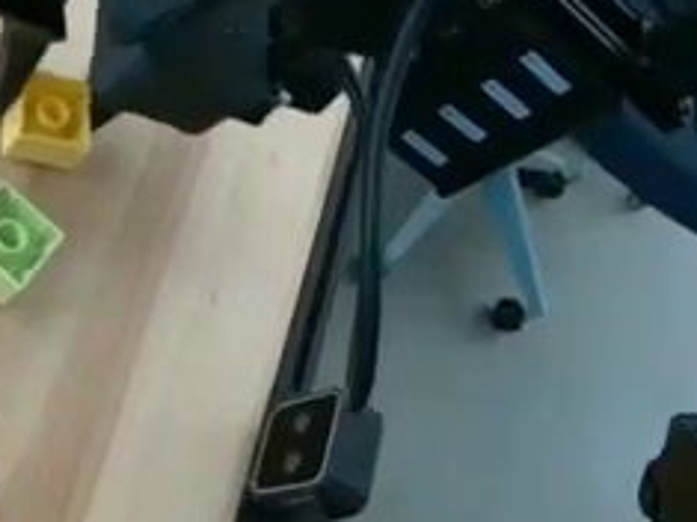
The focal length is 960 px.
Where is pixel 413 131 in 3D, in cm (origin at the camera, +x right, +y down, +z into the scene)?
(5.1, -10.6, 80.9)

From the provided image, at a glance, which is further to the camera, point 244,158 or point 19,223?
point 244,158

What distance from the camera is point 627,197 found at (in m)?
2.38

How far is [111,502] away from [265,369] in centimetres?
10.1

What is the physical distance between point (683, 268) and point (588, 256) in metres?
0.39

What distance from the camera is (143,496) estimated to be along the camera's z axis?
370 millimetres

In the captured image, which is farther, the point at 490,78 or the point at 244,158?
the point at 490,78

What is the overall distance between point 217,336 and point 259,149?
10.8cm

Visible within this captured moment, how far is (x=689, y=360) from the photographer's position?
2.30 m

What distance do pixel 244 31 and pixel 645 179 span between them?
129.9 cm

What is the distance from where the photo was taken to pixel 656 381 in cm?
217.4

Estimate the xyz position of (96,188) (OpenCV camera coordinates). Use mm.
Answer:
(-110, -31, 407)

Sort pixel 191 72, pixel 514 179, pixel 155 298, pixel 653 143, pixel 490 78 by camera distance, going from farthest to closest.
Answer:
pixel 514 179, pixel 653 143, pixel 490 78, pixel 155 298, pixel 191 72

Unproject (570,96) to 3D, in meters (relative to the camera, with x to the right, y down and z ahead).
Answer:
(0.165, -0.124, 0.757)

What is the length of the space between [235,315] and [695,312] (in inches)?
84.65

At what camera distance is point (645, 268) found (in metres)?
2.32

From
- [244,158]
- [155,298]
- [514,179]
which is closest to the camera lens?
[155,298]

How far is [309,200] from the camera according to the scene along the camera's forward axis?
49.3 cm

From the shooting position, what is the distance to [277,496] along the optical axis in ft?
1.26

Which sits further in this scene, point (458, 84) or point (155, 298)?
point (458, 84)

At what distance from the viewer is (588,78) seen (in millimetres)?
745

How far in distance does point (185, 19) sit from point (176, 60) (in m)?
0.01

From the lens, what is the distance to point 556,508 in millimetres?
1797
